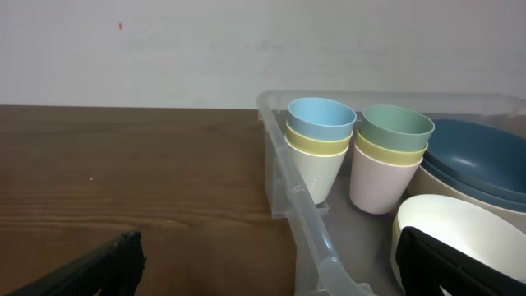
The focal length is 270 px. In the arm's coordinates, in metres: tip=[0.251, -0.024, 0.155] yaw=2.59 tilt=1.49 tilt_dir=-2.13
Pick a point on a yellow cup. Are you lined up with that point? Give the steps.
Yellow cup: at (395, 157)
Where the gripper would land if lowered straight down: below the picture
Gap right in the picture ≈ 0.141 m
Gap up in the picture ≈ 0.169 m
Picture right, in the arm's axes = (cos(yaw), sin(yaw)) = (cos(2.59), sin(2.59)) = (-0.852, 0.524)
Picture up, in the arm's axes = (-sin(yaw), cos(yaw)) = (-0.524, -0.852)
Move = gap right × picture right + gap up × picture up = 0.141 × (-0.852, 0.524) + 0.169 × (-0.524, -0.852) = (-0.209, -0.070) m
New position = tip + move = (0.251, -0.024) + (-0.209, -0.070) = (0.042, -0.094) m
Length of the move = √((-0.209)² + (-0.070)²) = 0.220 m
Lined up (within 0.02 m)? 0.220 ≥ 0.02, so no
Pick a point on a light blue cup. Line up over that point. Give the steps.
Light blue cup: at (320, 110)
Where the gripper would land if lowered straight down: below the picture
Gap right in the picture ≈ 0.072 m
Gap up in the picture ≈ 0.240 m
Picture right, in the arm's axes = (cos(yaw), sin(yaw)) = (cos(2.59), sin(2.59)) = (-0.852, 0.524)
Picture up, in the arm's axes = (-sin(yaw), cos(yaw)) = (-0.524, -0.852)
Move = gap right × picture right + gap up × picture up = 0.072 × (-0.852, 0.524) + 0.240 × (-0.524, -0.852) = (-0.187, -0.167) m
New position = tip + move = (0.251, -0.024) + (-0.187, -0.167) = (0.064, -0.191) m
Length of the move = √((-0.187)² + (-0.167)²) = 0.251 m
Lined up already (within 0.02 m)? 0.251 ≥ 0.02, so no
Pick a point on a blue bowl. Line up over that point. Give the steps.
Blue bowl: at (475, 151)
Where the gripper would land if lowered straight down: below the picture
Gap right in the picture ≈ 0.314 m
Gap up in the picture ≈ 0.265 m
Picture right, in the arm's axes = (cos(yaw), sin(yaw)) = (cos(2.59), sin(2.59)) = (-0.852, 0.524)
Picture up, in the arm's axes = (-sin(yaw), cos(yaw)) = (-0.524, -0.852)
Move = gap right × picture right + gap up × picture up = 0.314 × (-0.852, 0.524) + 0.265 × (-0.524, -0.852) = (-0.406, -0.061) m
New position = tip + move = (0.251, -0.024) + (-0.406, -0.061) = (-0.155, -0.085) m
Length of the move = √((-0.406)² + (-0.061)²) = 0.411 m
Lined up already (within 0.02 m)? 0.411 ≥ 0.02, so no
